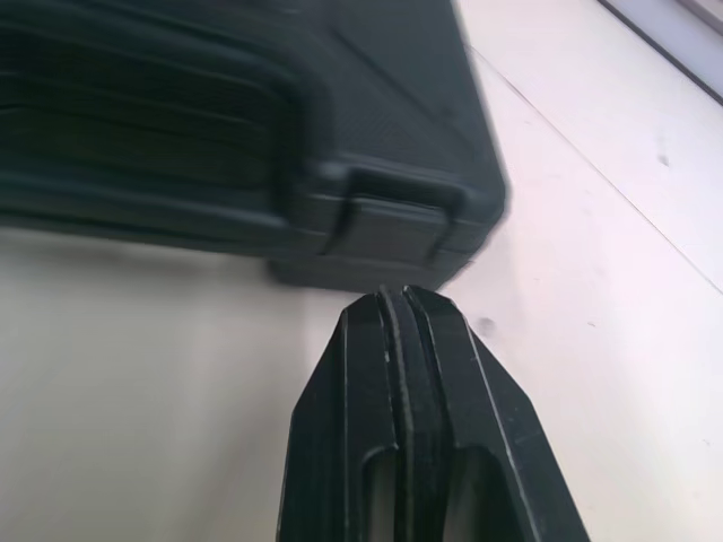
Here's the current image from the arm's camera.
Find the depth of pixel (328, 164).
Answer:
102 mm
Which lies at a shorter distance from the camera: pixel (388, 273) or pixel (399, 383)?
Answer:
pixel (399, 383)
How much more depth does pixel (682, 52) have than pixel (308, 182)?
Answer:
307 mm
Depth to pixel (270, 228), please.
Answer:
112 mm
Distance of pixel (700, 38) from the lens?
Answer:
435 mm
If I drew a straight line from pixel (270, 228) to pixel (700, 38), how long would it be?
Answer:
532 mm
